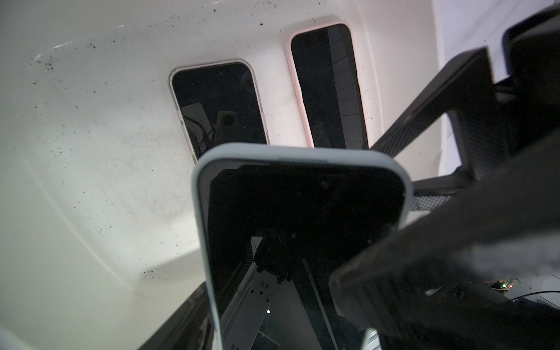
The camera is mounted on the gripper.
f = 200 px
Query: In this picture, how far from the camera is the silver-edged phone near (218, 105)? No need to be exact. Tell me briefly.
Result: 18 cm from the camera.
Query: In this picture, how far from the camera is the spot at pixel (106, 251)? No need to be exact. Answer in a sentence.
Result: I'd estimate 19 cm.
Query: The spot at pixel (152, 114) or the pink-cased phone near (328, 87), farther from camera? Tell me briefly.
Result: The pink-cased phone near (328, 87), by depth.
